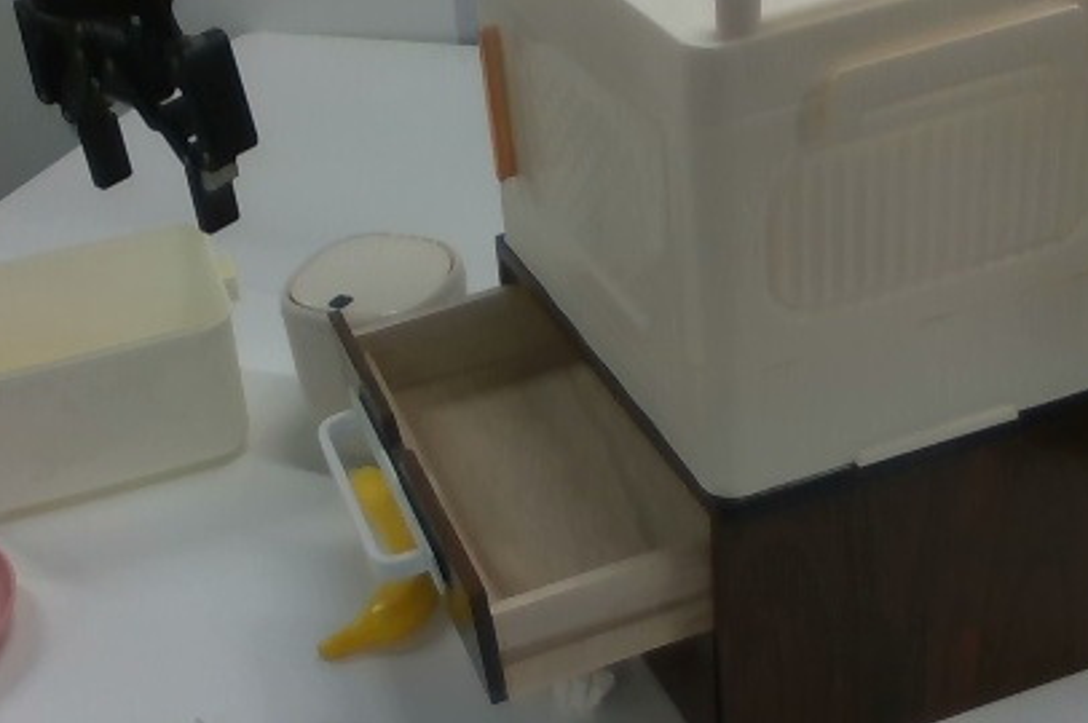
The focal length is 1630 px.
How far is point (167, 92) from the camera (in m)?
0.788
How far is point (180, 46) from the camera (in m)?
0.740
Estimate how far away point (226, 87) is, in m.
0.758
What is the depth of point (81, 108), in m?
0.832
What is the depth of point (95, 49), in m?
0.792
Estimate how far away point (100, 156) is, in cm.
85.8
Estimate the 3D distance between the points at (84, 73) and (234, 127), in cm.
8.6
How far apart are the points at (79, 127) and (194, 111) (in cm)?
12.0
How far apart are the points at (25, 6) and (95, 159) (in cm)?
8.5
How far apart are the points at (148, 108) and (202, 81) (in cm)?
4.0
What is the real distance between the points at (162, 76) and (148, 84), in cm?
0.9
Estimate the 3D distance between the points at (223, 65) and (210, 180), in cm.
6.0
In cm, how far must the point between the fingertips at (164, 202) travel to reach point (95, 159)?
4.7
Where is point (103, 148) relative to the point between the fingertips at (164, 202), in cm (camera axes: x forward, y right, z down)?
1.4, -3.5, -3.0
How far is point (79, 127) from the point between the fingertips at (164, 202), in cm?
6.1
